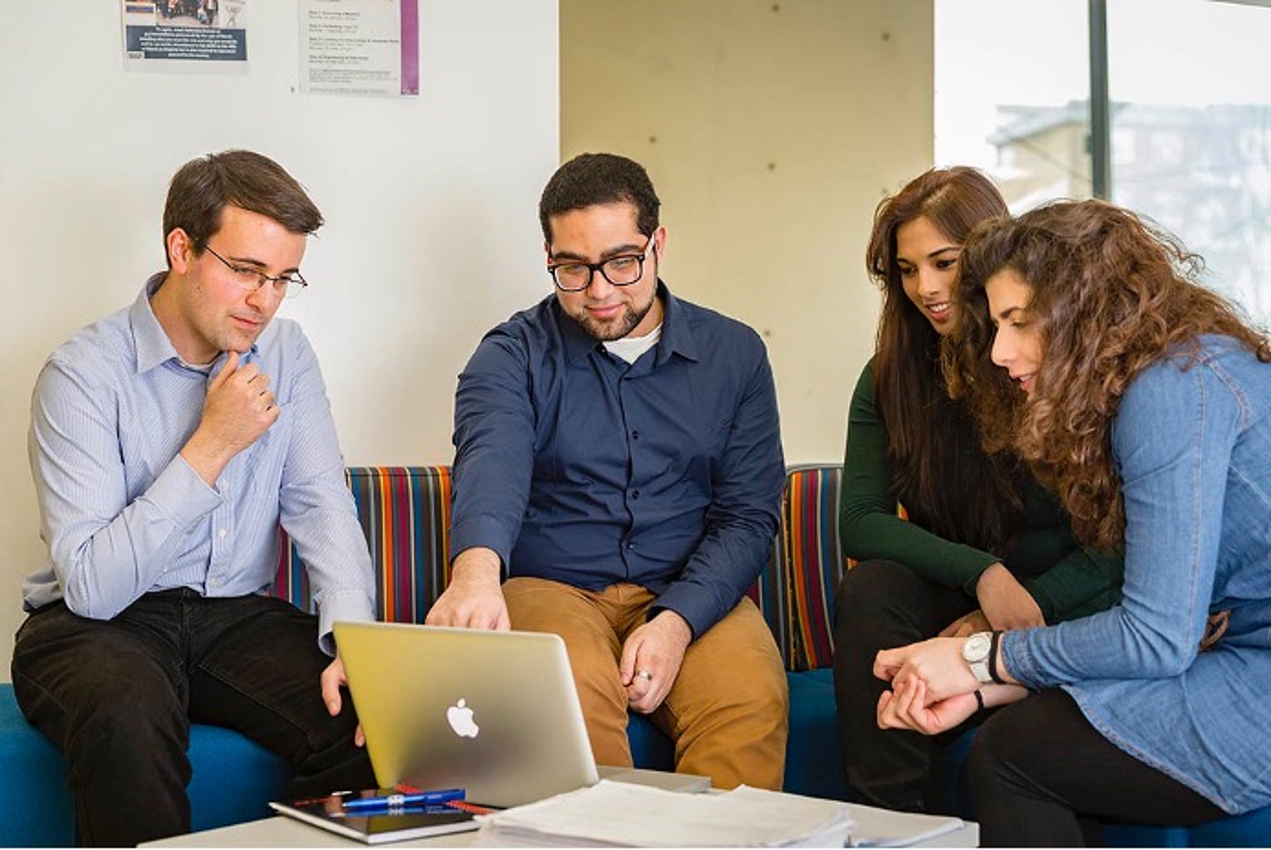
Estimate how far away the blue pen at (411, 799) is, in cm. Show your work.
Edges: (341, 805), (466, 796)
Real size across the view ≈ 13.9 cm
Size in pixels = √((466 - 341)² + (805 - 796)²) = 125 px
Focal length ≈ 1490 px
Distance = focal length × real size / size in pixels = 1490 × 13.9 / 125 = 165.7 cm
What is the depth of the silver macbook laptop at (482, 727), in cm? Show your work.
Edges: (335, 626), (597, 780)
Real size across the view ≈ 34.4 cm
Size in pixels = √((597 - 335)² + (780 - 626)²) = 304 px
Distance = focal length × real size / size in pixels = 1490 × 34.4 / 304 = 168.6 cm
